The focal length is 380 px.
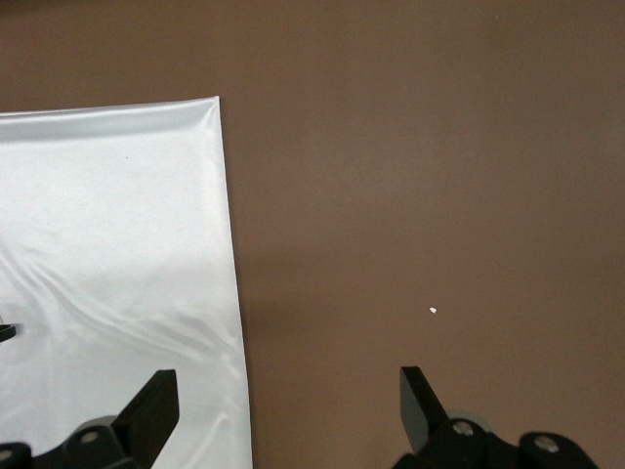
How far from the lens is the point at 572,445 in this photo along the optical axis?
0.10m

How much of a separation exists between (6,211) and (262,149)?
15.88 inches

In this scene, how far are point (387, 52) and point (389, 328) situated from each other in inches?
16.65

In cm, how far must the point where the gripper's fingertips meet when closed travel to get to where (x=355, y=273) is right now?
42.9

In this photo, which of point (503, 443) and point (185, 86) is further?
point (185, 86)

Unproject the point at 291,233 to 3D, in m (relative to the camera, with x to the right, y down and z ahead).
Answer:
(-0.036, -0.005, 0.582)

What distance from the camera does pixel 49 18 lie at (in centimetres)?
56.0

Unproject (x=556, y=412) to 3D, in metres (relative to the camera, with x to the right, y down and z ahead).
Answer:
(0.388, 0.284, 0.601)

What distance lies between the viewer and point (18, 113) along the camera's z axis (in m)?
0.57

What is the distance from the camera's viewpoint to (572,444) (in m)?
0.10

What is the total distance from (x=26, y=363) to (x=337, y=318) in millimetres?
493

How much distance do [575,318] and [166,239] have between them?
0.65m

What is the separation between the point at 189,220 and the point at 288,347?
9.81 inches

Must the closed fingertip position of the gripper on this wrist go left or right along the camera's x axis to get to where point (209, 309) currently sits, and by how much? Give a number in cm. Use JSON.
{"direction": "left", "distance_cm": 15.3}

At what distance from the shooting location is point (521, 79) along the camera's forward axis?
1.869ft

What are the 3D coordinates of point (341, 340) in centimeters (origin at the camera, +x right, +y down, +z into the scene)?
(4.1, 16.4, 59.2)

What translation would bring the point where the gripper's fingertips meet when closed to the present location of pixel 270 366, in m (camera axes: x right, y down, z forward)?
(-0.058, 0.146, 0.430)

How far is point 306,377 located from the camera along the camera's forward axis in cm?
59.5

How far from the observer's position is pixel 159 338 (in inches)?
23.14

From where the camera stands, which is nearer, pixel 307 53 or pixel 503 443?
pixel 503 443

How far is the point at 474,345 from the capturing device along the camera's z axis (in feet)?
1.95

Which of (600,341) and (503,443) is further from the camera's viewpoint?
(600,341)

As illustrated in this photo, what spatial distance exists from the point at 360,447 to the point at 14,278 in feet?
1.98

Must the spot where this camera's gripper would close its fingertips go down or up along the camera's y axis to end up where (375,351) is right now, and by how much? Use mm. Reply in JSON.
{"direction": "down", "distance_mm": 121}

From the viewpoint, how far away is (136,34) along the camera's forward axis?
56.2 centimetres
